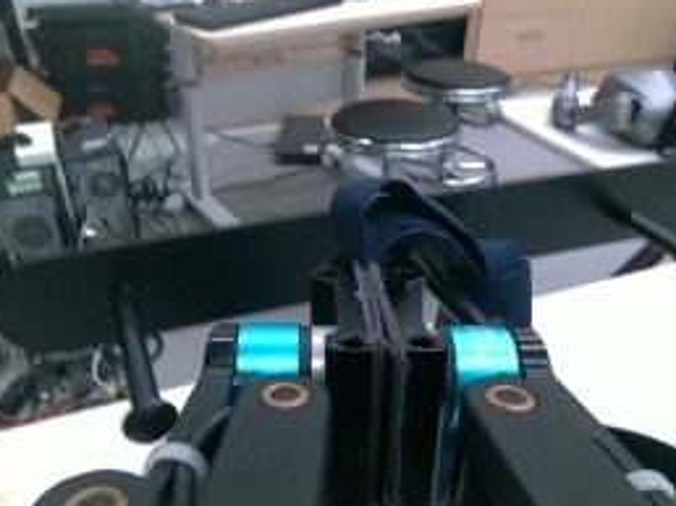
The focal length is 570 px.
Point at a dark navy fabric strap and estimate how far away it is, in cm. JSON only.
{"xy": [386, 216], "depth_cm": 11.4}
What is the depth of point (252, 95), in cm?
190.6
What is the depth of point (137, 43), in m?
2.45
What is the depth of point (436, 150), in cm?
131.0
